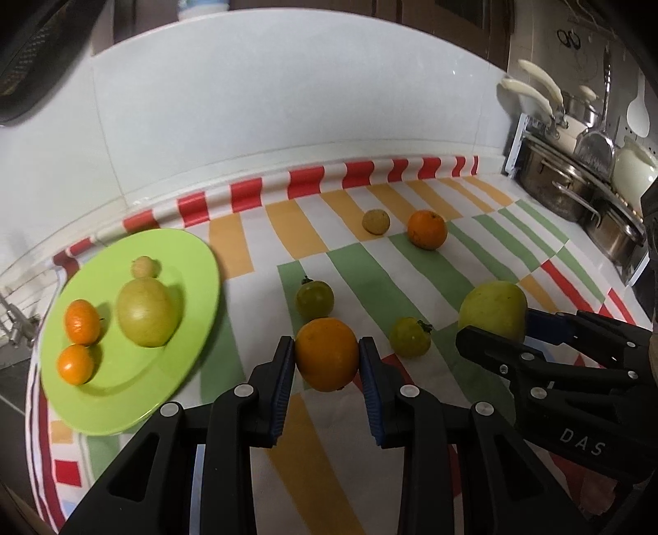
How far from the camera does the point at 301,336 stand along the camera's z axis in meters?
0.113

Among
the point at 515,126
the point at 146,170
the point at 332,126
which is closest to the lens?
the point at 146,170

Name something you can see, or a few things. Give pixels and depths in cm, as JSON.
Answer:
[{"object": "white tiled wall", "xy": [288, 115], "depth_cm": 25.0}, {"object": "large green fruit", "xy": [146, 312], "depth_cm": 13.6}, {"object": "small pale fruit", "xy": [144, 268], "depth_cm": 18.9}, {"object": "small yellowish fruit", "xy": [375, 221], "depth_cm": 24.7}, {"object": "green plate", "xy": [123, 395], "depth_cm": 12.1}, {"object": "orange", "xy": [327, 354], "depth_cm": 10.5}]

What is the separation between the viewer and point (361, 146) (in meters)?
0.314

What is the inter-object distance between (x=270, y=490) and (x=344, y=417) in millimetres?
65

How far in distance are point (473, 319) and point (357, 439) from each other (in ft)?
0.320

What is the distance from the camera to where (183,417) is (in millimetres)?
63

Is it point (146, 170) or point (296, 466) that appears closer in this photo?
point (296, 466)

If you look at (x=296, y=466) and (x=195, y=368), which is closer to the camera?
(x=296, y=466)

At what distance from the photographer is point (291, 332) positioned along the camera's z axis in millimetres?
178

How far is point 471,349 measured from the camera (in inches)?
4.71

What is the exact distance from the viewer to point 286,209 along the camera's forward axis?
0.289 m

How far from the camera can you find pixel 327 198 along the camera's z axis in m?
0.307

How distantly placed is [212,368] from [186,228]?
0.187 meters

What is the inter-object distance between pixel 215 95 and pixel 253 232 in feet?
0.539

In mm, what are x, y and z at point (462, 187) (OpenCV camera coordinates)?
(231, -158, 364)

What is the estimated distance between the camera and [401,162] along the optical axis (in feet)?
1.072

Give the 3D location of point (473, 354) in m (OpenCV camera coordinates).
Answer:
(0.081, 0.041, 0.118)
